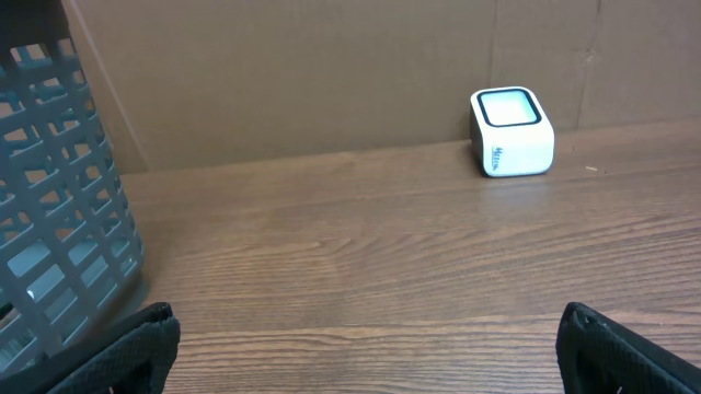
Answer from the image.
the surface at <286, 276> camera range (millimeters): 367
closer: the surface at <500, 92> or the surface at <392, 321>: surface at <392, 321>
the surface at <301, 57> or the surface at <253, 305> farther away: surface at <301, 57>
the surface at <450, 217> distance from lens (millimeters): 418
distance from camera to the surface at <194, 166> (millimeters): 707
